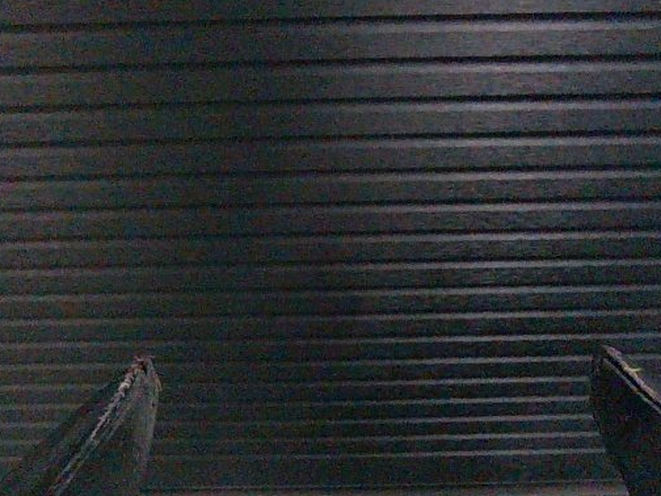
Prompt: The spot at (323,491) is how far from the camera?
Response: 47.9 centimeters

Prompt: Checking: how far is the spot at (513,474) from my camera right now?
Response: 47.0 centimeters

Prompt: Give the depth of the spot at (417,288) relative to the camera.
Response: 37.3 centimeters

